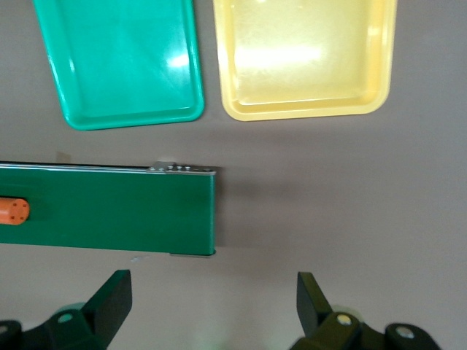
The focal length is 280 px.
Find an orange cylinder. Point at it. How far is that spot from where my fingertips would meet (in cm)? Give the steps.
Where the fingertips would meet: pixel (216, 278), depth ≈ 16.4 cm
Orange cylinder: pixel (13, 208), depth ≈ 47.3 cm
Forward = object depth − fingertip depth = 47.3 − 16.4 = 30.9 cm
Right of the fingertips ≈ -36.5 cm
Down from the fingertips ≈ -0.6 cm
Total distance = √(forward² + right² + down²) = √(30.9² + (-36.5)² + (-0.6)²) = 47.8 cm
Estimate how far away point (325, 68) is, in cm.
46.3
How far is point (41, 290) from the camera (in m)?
0.642
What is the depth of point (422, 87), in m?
0.461
